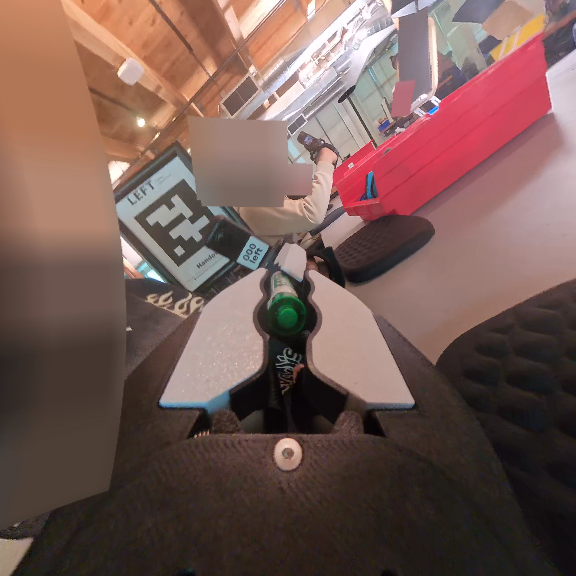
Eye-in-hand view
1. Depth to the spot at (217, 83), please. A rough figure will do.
412 cm.
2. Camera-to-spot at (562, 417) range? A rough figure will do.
8 cm.
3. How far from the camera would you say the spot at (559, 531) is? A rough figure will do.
7 cm.
